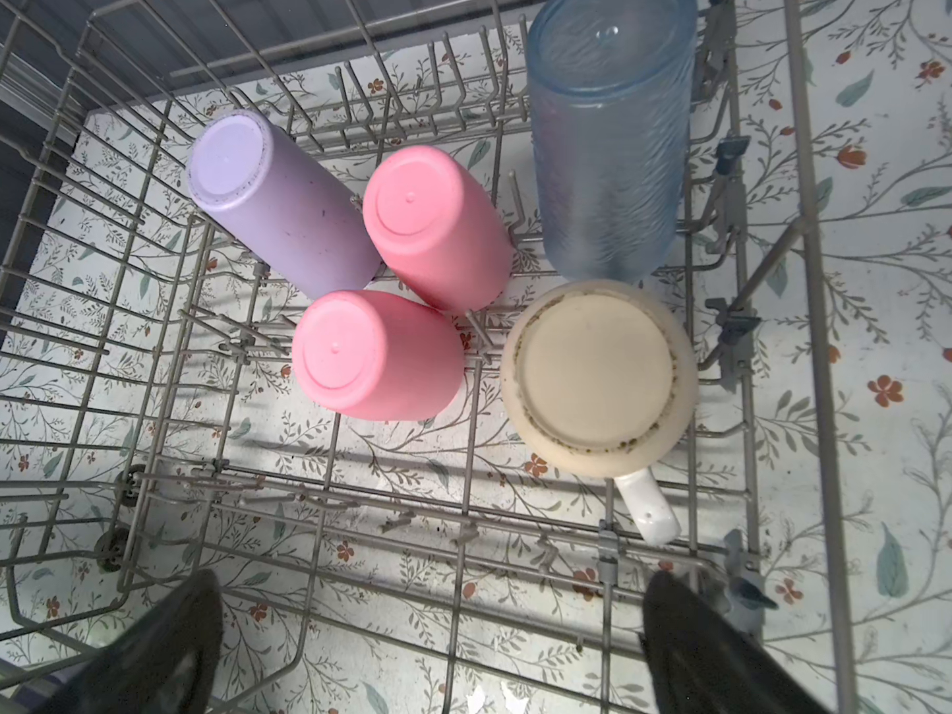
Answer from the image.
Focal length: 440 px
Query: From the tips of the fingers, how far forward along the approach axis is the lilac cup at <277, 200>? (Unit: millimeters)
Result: Roughly 205 mm ahead of the tips.
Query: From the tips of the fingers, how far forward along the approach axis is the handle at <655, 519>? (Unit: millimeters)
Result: Roughly 84 mm ahead of the tips.
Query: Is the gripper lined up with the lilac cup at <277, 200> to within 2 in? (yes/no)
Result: no
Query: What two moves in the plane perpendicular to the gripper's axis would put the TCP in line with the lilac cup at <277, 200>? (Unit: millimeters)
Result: The gripper should go 87 mm left and 39 mm up.
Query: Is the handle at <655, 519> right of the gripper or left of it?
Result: Right, I think.
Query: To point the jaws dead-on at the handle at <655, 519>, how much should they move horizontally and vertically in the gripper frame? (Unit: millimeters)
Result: The alignment correction needed for the handle at <655, 519> in the gripper's own frame is 104 mm right and 73 mm down.
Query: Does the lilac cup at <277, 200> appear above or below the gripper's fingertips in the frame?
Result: In the frame, the lilac cup at <277, 200> is above the gripper's fingertips.
